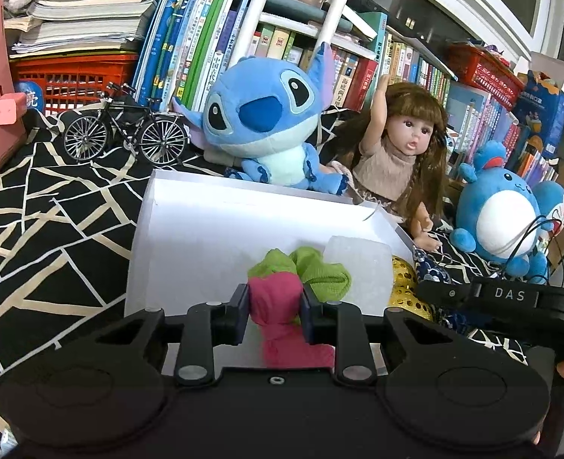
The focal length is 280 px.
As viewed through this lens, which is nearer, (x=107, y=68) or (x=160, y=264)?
(x=160, y=264)

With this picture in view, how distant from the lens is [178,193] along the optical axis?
28.5cm

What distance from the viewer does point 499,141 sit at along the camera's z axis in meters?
0.55

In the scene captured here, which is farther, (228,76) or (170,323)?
(228,76)

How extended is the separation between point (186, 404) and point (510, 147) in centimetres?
86.3

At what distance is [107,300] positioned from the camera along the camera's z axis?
0.17m

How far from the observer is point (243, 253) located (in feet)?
0.84

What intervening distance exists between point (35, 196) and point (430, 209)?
0.54m

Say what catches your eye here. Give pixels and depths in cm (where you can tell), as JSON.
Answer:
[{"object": "white box", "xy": [211, 226], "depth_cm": 27.3}, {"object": "blue plush", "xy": [263, 121], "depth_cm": 29.3}, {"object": "green cloth", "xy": [312, 271], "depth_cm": 17.4}, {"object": "doll", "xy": [398, 152], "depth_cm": 38.1}, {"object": "clear foam block", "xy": [357, 271]}, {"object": "patterned sheet", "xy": [45, 226], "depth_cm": 19.0}]

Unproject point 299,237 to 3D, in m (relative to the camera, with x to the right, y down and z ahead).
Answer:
(0.019, 0.008, 0.306)

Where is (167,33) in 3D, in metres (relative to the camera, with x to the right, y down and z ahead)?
(-0.158, -0.271, 0.296)

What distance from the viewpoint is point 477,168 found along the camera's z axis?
46.3cm

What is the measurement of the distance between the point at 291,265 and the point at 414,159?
0.32 m

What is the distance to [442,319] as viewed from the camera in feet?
0.69

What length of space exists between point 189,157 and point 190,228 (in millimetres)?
183

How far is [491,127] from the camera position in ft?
1.71

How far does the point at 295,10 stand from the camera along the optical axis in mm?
332

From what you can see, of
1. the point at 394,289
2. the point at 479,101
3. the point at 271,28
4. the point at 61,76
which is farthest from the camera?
the point at 479,101
